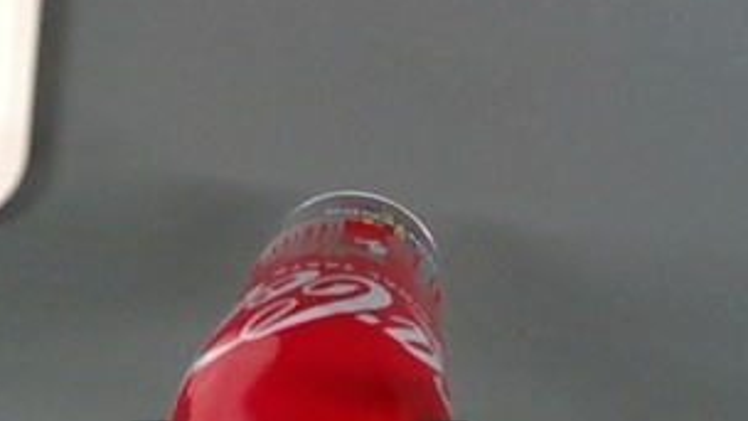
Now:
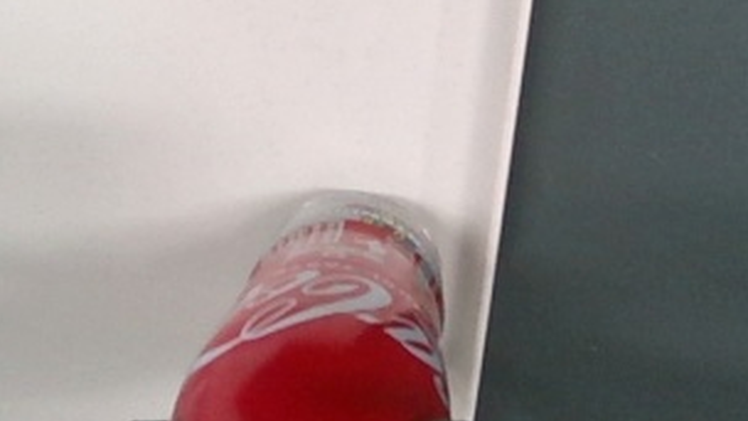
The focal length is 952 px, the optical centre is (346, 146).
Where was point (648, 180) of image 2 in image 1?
out of view
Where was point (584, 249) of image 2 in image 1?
out of view
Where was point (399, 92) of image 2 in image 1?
out of view
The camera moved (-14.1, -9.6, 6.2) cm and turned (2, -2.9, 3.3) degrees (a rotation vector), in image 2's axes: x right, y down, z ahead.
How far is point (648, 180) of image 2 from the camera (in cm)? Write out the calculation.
Same point in image 1: out of view, so can't triangulate
Depth ≈ 29.2 cm
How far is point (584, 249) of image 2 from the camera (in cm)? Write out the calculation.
Same point in image 1: out of view, so can't triangulate
Depth ≈ 29.8 cm
